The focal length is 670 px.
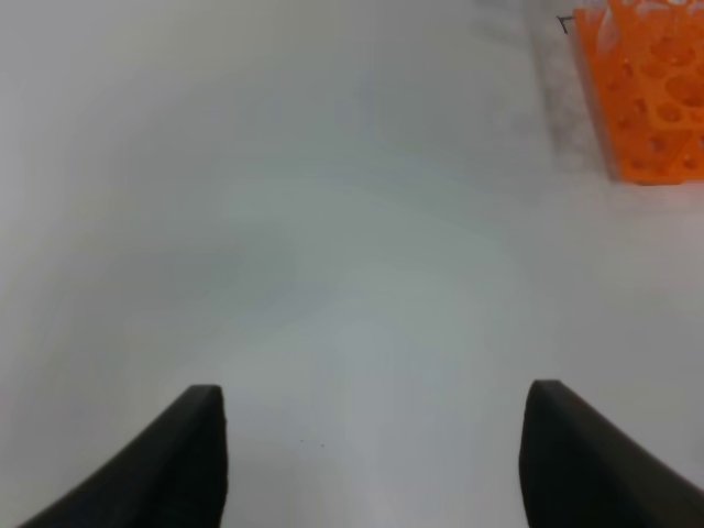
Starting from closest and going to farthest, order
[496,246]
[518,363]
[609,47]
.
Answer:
[518,363] < [496,246] < [609,47]

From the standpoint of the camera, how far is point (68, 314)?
39.5cm

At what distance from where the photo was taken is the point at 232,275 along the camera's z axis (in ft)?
1.350

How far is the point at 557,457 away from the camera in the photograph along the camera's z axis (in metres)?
0.106

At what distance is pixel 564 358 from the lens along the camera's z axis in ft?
1.281

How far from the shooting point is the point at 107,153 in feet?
1.501

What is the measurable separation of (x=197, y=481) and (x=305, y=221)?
33.7 cm

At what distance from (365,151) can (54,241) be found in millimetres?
211

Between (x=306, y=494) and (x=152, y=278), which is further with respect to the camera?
(x=152, y=278)

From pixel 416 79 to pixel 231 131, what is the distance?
0.144 m

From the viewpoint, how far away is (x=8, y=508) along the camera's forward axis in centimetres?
33.8

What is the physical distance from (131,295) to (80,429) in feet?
0.271

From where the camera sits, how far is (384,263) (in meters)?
0.420

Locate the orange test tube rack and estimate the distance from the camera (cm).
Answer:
[650,100], 43.2 cm

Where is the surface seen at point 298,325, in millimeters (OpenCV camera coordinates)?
(-35, 34, 395)

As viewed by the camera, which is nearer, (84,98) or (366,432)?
(366,432)

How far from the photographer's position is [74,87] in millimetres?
488

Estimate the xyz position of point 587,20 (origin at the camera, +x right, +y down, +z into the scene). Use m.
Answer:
(0.176, -0.190, 0.516)
